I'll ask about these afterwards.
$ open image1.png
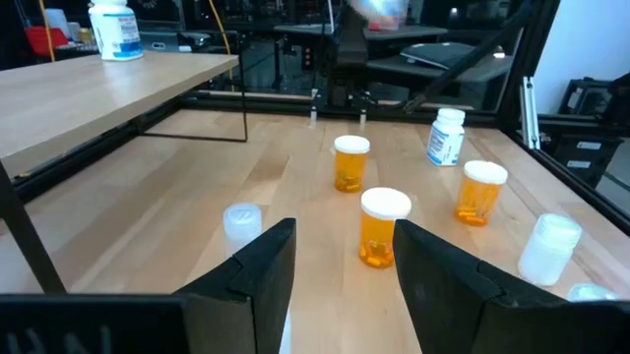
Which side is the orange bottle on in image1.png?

Right.

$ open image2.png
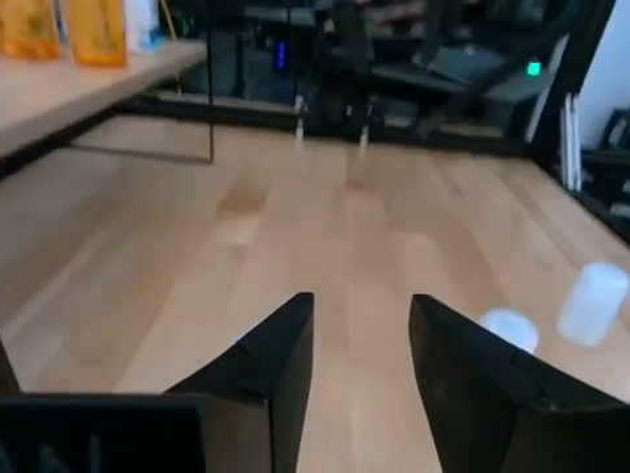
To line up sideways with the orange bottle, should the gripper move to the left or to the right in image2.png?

Left.

